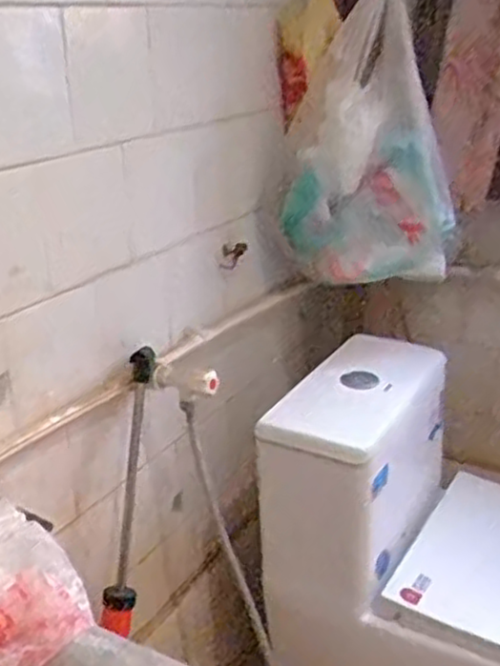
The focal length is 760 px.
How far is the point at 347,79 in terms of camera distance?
97.2 centimetres

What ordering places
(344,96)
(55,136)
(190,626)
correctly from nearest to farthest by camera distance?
(55,136) < (344,96) < (190,626)

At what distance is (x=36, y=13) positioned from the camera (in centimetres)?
73.3

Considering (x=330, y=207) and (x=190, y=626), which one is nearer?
(x=330, y=207)

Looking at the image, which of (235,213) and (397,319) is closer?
(235,213)

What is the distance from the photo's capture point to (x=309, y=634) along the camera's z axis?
1.066 m

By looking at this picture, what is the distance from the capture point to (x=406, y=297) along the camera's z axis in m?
1.193

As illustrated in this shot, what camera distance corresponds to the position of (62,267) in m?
0.833

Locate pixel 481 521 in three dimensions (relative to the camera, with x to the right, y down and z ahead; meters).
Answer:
(0.381, 0.311, 1.250)

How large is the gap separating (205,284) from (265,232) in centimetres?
12.0

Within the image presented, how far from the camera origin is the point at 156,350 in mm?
1012

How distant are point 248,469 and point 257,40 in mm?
585

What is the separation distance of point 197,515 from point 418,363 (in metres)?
0.396

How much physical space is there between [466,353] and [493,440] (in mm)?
202

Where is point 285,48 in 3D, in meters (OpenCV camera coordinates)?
(0.047, -0.376, 1.028)

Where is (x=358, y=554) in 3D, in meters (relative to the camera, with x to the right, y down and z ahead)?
(0.142, 0.290, 0.989)

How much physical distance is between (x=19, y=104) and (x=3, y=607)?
1.545 ft

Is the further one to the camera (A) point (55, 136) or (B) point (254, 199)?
(B) point (254, 199)

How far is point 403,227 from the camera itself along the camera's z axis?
1.049 metres

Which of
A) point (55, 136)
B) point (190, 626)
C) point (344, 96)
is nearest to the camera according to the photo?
point (55, 136)

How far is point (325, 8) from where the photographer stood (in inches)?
38.58

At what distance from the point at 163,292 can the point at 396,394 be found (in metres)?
0.353

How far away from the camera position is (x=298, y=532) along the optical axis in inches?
40.27
